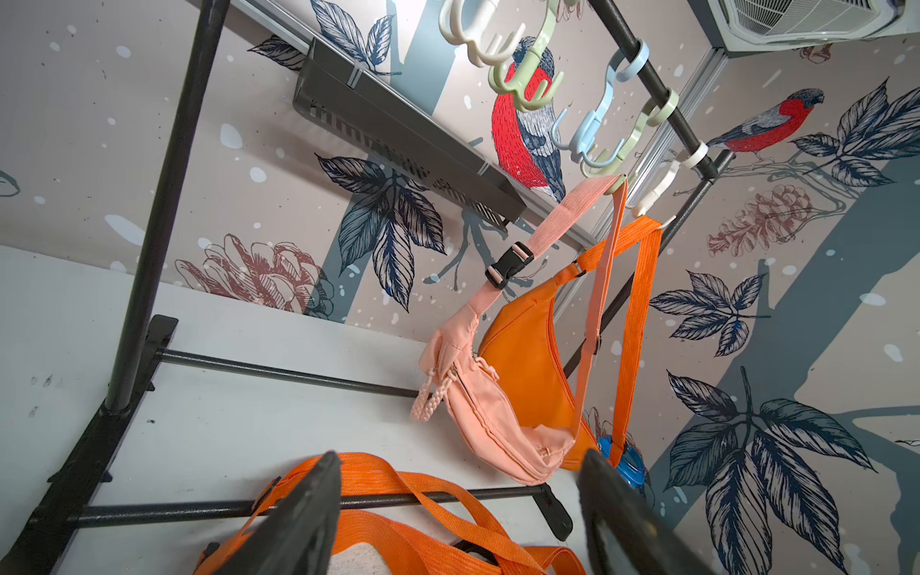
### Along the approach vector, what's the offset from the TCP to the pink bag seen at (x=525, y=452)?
9.3 in

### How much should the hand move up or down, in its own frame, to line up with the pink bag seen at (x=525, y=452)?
12.3 in down

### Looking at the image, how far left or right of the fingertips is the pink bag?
3.7 in to the right

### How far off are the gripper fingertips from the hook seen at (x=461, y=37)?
12.7 in

